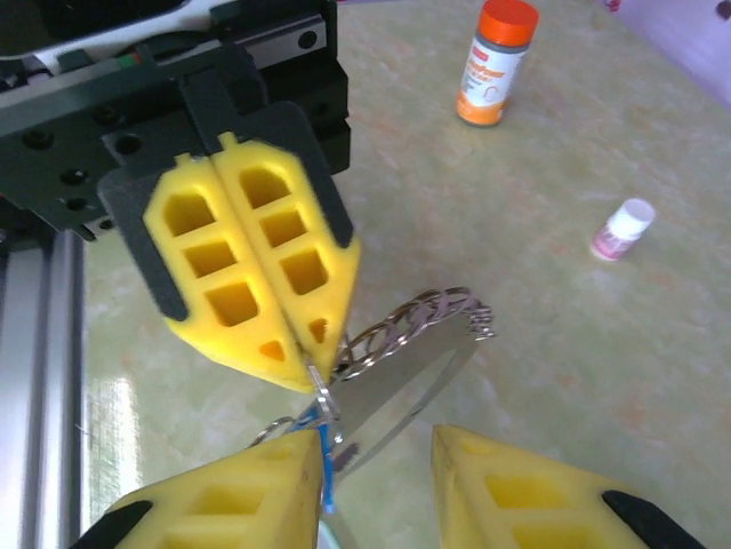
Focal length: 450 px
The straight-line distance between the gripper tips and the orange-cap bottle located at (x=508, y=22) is 40.5 cm.
